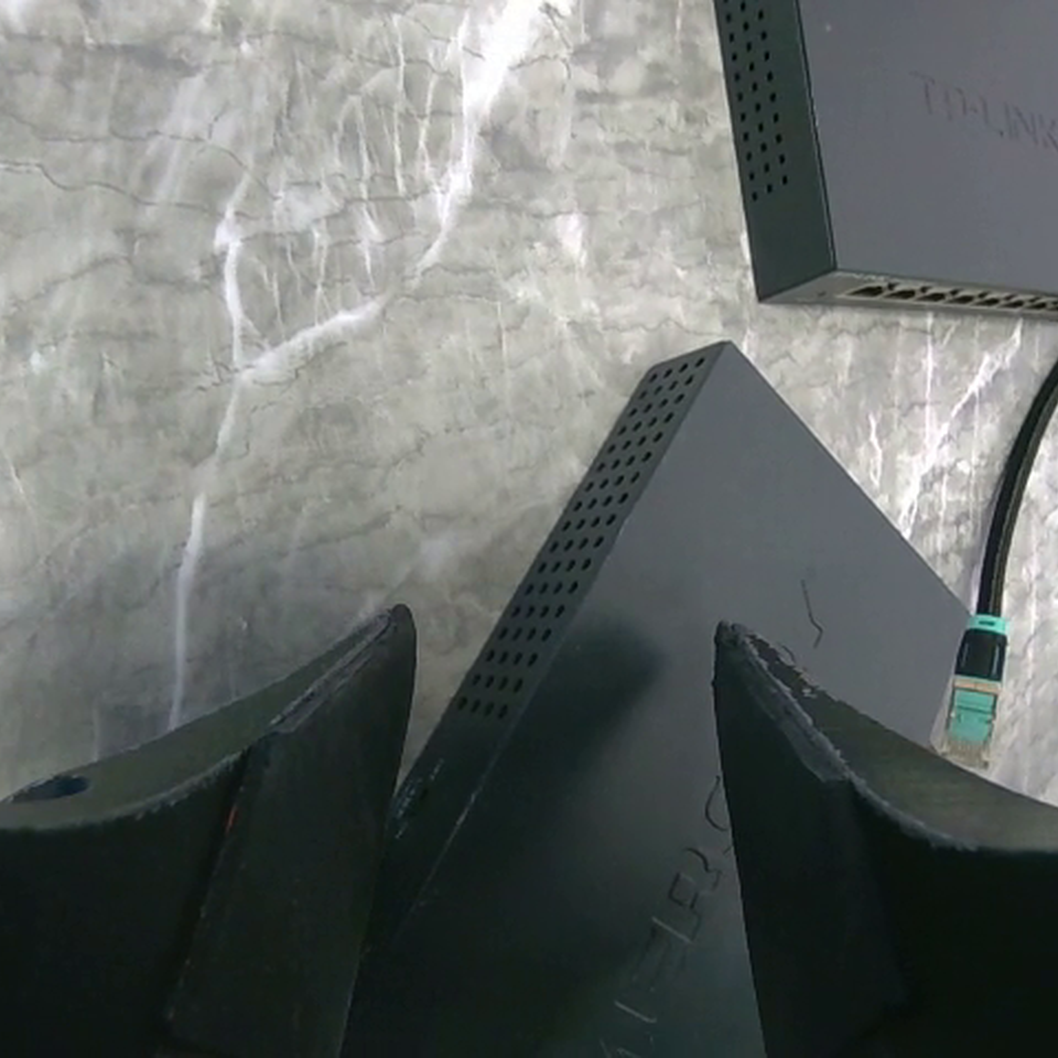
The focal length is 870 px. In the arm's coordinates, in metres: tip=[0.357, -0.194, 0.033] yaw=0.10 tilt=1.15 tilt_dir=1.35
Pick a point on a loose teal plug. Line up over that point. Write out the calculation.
Loose teal plug: pixel (970, 697)
Going straight down, the gripper lands at: (562, 637)
Gap right in the image ≈ 0.131 m
Gap up in the image ≈ -0.011 m
Image right, in the arm's axes = (cos(yaw), sin(yaw)) = (cos(0.10), sin(0.10)) = (0.995, 0.100)
Image up, in the arm's axes = (-sin(yaw), cos(yaw)) = (-0.100, 0.995)
Move = gap right * image right + gap up * image up = 0.131 * (0.995, 0.100) + (-0.011) * (-0.100, 0.995) = (0.131, 0.002) m
New position = tip + move = (0.357, -0.194) + (0.131, 0.002) = (0.488, -0.192) m
Length of the move = sqrt(0.131^2 + 0.002^2) = 0.131 m
Lined up before moving (within 0.02 m)? 0.131 >= 0.02, so no
